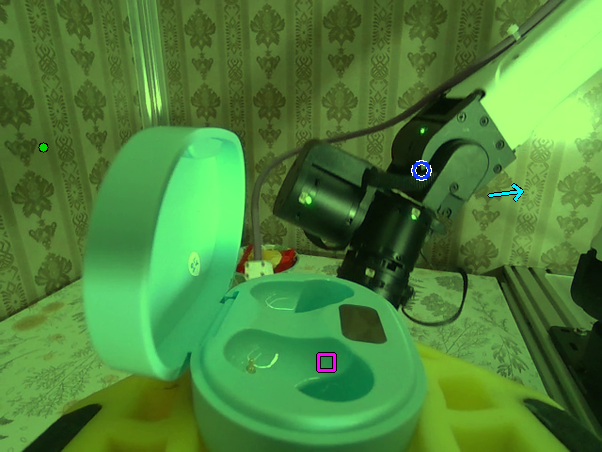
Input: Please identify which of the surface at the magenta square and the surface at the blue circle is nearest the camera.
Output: surface at the magenta square
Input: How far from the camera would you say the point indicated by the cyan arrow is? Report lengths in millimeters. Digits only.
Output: 645
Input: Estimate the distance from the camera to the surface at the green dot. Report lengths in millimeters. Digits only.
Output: 572
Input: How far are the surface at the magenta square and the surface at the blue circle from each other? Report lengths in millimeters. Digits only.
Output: 229
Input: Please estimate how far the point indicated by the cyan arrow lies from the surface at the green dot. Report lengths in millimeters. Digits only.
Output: 803
